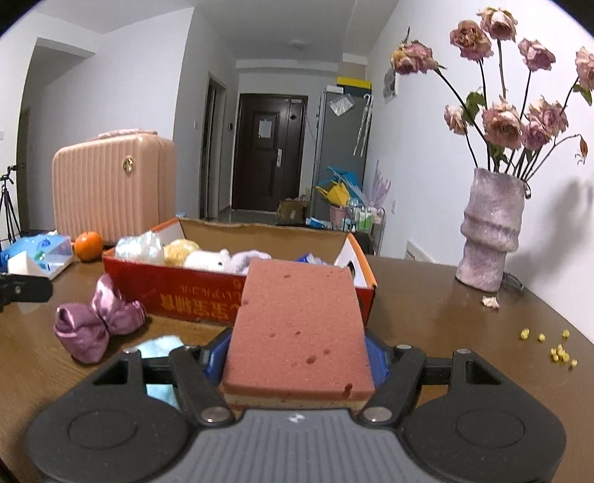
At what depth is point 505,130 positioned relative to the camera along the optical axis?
26.8 cm

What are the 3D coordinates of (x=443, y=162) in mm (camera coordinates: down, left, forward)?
(-480, -663, 1065)

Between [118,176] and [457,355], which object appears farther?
[118,176]

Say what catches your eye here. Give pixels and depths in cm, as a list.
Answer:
- pink sponge [297,330]: 12.8 cm
- purple satin bow [97,317]: 22.0 cm

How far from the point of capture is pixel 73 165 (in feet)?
1.361

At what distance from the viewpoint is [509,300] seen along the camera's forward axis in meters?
0.434

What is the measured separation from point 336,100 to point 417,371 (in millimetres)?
3099

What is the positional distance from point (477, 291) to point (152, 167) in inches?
26.85

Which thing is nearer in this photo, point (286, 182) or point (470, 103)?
point (470, 103)

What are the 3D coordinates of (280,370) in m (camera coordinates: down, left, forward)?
(0.043, 0.007, 0.109)

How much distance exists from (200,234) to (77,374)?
1.150ft

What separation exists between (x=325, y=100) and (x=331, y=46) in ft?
4.289

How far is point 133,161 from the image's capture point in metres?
0.423

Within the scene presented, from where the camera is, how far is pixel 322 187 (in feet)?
9.112

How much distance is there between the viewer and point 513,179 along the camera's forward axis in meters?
0.376

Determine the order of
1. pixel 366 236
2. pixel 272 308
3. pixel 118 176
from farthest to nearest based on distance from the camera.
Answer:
pixel 366 236
pixel 118 176
pixel 272 308

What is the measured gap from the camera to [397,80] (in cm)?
165.7

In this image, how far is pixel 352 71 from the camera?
291.9 cm
